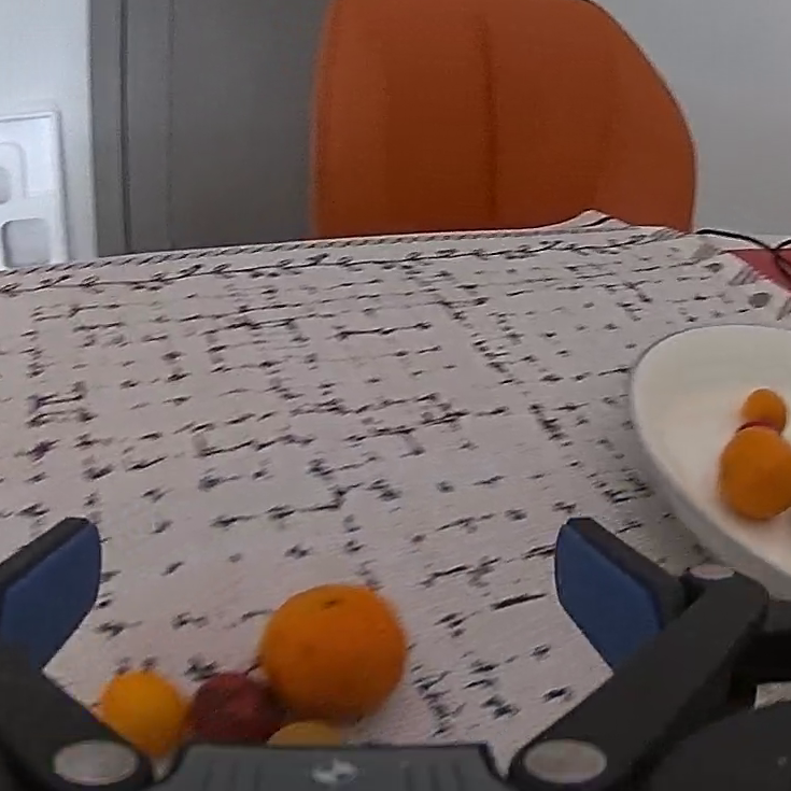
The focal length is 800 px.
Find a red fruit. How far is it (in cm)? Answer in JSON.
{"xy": [229, 710], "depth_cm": 19.9}
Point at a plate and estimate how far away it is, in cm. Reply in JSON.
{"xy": [690, 380], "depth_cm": 35.0}
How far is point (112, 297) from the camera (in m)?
0.43
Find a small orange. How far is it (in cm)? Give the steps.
Position in the image: (330, 657)
Edge pixels: (258, 653), (406, 653)
Size in the image = 406 - 258 = 148 px
Actual size ≈ 4.2 cm
Depth = focal length · actual size / size in the image = 800 · 4.2 / 148 = 22.7 cm
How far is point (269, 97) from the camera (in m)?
1.67
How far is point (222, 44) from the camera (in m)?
1.58
